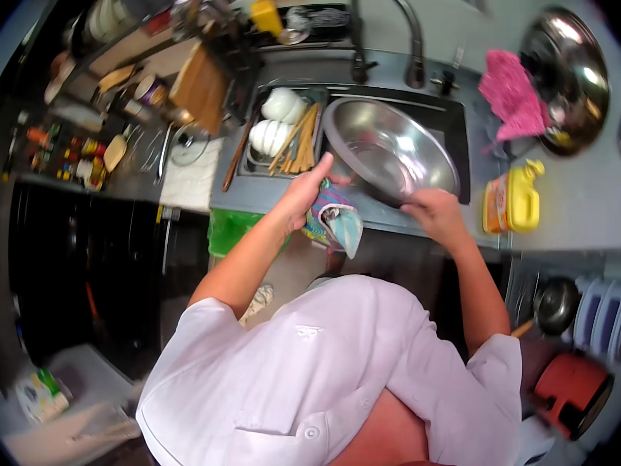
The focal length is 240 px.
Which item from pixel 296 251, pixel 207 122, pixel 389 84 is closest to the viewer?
pixel 207 122

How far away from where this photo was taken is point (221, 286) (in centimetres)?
36.4

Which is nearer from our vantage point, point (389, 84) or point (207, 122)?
point (207, 122)

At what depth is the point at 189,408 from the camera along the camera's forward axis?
0.470 feet

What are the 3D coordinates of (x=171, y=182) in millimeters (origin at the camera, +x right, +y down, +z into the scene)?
(-501, -184, 744)

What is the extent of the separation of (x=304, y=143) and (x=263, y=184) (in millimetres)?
171

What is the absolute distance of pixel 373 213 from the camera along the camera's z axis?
62.4 centimetres

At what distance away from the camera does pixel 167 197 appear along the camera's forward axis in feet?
2.440

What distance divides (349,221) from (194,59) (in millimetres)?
537

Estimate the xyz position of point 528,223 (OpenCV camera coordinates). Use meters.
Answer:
(0.486, -0.023, 0.363)

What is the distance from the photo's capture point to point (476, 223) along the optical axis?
0.563 metres

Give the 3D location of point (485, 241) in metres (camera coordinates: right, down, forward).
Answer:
(0.504, 0.022, 0.551)

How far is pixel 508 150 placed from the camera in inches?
19.95

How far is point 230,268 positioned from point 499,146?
69.3cm

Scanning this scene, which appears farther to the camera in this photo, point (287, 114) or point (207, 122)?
point (287, 114)

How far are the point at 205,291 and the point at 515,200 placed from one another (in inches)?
25.64

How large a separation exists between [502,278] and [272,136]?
0.827 m

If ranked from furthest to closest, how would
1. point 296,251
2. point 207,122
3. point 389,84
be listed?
1. point 296,251
2. point 389,84
3. point 207,122

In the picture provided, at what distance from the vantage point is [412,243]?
1.348 m

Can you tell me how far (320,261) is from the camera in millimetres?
1466

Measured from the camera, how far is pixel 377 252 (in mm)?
1323

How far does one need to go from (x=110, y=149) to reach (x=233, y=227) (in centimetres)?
77.1

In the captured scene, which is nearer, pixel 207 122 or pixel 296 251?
pixel 207 122
